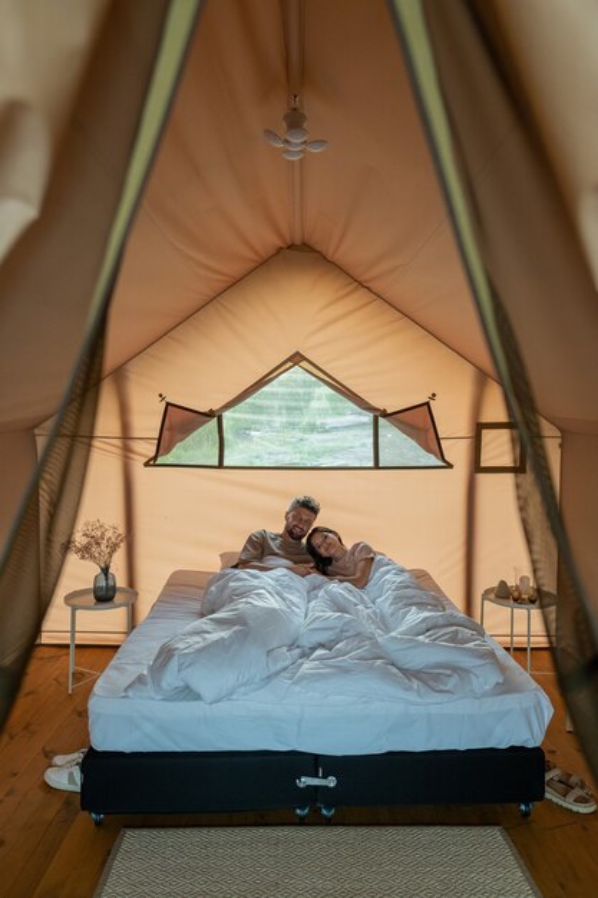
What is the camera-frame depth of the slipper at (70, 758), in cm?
300.0
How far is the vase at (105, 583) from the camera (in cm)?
382.2
